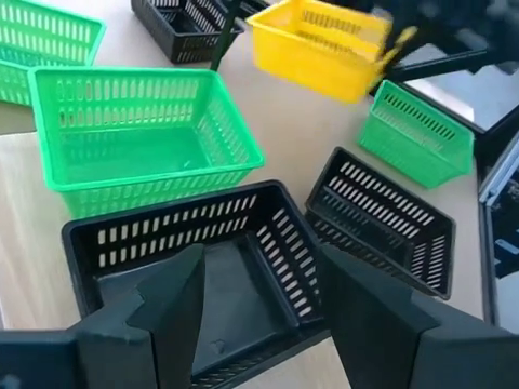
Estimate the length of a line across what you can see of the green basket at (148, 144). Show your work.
Physical span ~ 15.8 cm
Edges: (40, 146), (239, 113)
Span in the image = sqrt((239 - 40)**2 + (146 - 113)**2) = 202 px
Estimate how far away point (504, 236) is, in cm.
65.8
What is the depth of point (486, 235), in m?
0.481
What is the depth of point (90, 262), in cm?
23.0
